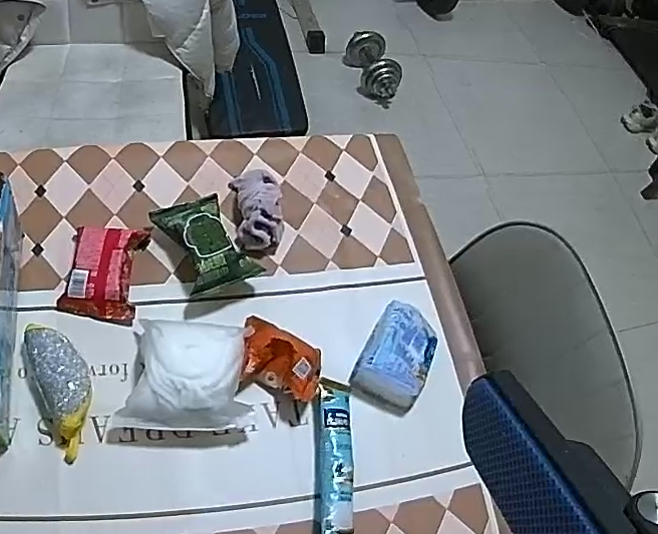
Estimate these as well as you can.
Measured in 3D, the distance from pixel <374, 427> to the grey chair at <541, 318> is 8 in.
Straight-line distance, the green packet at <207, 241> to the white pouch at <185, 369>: 6 in.
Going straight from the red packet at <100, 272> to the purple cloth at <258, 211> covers 7 in.
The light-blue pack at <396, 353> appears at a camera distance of 24 in.
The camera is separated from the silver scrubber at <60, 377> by 21 in.
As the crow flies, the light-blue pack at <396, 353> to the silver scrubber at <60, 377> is 13 in.
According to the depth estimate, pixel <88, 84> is 47 in from the camera.
